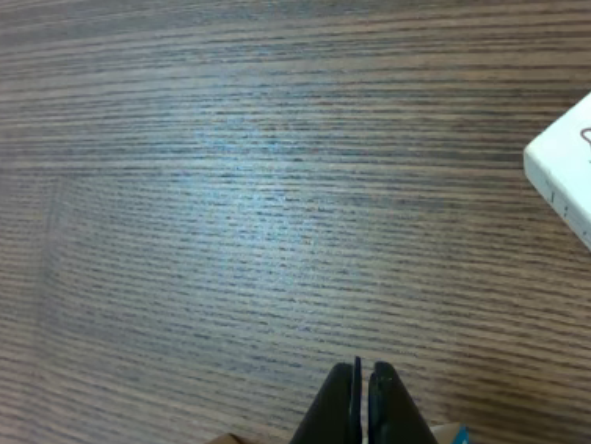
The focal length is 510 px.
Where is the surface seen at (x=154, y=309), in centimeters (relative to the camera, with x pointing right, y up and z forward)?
(-4.1, -2.6, 15.9)

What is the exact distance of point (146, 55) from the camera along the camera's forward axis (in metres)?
0.171

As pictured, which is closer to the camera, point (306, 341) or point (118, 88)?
point (306, 341)

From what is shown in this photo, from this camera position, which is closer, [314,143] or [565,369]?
[565,369]

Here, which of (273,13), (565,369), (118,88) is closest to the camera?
(565,369)

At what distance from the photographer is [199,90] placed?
16.0 cm

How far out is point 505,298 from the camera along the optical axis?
0.113 m

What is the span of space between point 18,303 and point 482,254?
0.508ft

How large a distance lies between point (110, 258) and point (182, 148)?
0.138 feet

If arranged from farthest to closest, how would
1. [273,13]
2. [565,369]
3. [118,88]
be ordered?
[118,88]
[273,13]
[565,369]

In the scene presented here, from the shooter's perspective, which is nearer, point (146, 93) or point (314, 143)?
point (314, 143)

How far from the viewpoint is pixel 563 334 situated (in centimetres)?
10.7

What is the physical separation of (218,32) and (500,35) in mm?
85

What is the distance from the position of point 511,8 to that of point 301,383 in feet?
0.359

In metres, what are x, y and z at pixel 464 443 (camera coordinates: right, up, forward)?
(0.039, -0.050, 0.113)

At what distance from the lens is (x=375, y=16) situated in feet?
0.443

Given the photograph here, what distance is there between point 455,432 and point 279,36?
115mm

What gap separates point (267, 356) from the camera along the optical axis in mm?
140

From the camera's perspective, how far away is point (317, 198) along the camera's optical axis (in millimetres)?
138

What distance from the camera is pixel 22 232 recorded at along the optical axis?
0.189 metres

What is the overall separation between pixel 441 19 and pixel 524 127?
0.037m

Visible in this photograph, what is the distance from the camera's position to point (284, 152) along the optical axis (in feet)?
0.472

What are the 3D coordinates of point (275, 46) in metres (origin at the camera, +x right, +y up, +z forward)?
(-0.006, 0.052, 0.149)
